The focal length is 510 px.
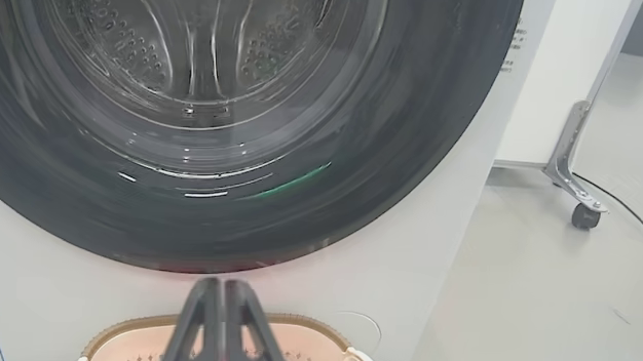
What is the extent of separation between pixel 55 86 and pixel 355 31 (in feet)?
0.761

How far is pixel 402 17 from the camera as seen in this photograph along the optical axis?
1.257ft

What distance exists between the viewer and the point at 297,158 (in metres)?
0.420

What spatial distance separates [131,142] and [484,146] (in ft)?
0.937

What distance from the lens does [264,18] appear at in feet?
1.313

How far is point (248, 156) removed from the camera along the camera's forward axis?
421mm

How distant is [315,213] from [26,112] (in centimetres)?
24.3

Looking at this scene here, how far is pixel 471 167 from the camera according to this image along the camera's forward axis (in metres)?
0.450

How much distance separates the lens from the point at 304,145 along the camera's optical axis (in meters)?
0.417

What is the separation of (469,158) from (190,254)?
24.5cm

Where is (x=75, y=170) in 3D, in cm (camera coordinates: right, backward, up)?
(-19.3, -36.9, 0.8)

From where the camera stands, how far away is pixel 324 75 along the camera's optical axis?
1.348 feet

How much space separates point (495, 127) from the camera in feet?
1.424

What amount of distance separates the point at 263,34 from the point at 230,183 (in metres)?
0.124

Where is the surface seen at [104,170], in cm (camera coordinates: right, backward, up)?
(-17.3, -38.0, 0.8)

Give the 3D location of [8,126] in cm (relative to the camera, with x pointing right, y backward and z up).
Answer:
(-22.8, -33.4, 4.1)

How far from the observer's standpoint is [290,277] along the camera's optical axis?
1.550 feet
